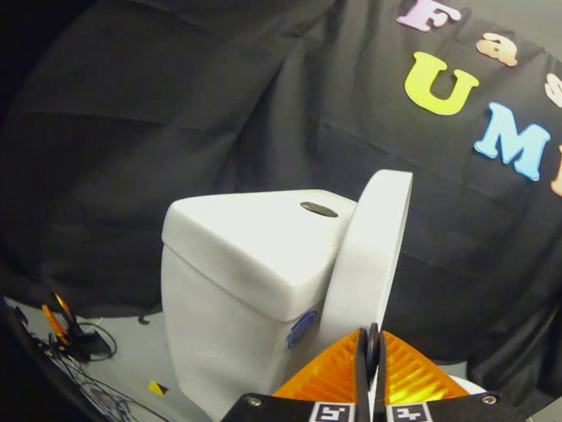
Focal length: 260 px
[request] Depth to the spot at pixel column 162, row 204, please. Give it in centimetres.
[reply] Roughly 77.8 cm.
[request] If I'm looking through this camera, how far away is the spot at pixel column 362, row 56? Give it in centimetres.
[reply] It's 90.5 cm away.
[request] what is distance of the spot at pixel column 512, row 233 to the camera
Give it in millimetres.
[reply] 776 mm from the camera.
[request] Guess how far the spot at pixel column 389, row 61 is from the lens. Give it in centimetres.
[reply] Looks like 89.0 cm.
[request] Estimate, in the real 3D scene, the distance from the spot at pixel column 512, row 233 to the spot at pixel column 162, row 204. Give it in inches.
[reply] 51.9 in
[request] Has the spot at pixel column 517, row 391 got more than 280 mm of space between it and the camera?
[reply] Yes.
